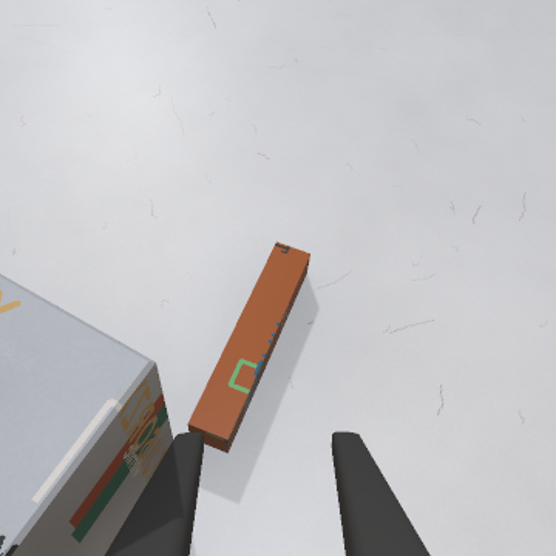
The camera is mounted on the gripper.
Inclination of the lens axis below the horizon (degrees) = 57°
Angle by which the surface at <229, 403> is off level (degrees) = 0°
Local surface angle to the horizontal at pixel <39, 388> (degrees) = 0°
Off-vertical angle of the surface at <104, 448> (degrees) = 0°
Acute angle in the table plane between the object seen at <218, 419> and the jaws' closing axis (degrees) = 68°
